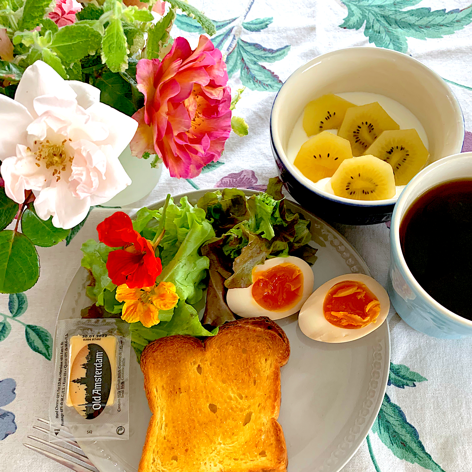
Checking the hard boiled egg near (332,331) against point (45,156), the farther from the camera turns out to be the hard boiled egg near (332,331).
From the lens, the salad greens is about 15 inches away.
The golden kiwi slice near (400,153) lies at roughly 15 inches from the camera.
